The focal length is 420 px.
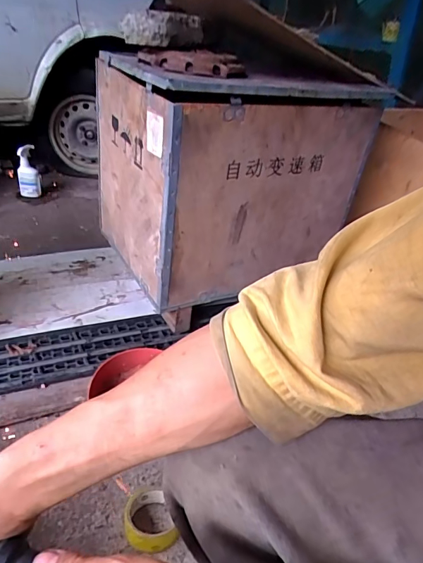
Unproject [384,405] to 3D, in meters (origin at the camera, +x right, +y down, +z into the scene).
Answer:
(0.119, 0.085, 0.282)

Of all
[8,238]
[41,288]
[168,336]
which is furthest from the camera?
[8,238]

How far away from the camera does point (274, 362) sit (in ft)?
0.925

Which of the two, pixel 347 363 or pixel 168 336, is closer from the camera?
pixel 347 363

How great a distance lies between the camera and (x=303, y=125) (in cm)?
91.5

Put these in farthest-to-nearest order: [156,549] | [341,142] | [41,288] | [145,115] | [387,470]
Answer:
[41,288] > [341,142] > [145,115] > [156,549] > [387,470]

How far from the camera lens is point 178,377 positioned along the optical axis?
29.6cm

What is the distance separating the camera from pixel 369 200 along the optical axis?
1.389 meters

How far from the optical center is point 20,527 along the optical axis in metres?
0.293

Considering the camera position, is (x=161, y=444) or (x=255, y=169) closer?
(x=161, y=444)

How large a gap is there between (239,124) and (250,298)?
618 millimetres

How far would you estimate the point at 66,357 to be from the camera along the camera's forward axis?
3.347 ft

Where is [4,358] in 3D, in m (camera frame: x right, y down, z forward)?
(-0.496, 0.186, 0.999)

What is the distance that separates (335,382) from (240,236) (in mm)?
774

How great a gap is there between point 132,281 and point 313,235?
0.561m

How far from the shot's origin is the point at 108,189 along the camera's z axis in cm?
117.5

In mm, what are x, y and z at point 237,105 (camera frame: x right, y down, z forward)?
(49, -337, 818)

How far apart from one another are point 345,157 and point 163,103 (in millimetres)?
480

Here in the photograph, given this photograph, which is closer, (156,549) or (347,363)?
(347,363)

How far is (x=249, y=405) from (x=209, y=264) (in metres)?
0.748

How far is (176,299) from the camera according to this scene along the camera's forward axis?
104.6cm

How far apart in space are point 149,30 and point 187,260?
0.479m

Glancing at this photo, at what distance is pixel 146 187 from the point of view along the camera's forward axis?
36.23 inches
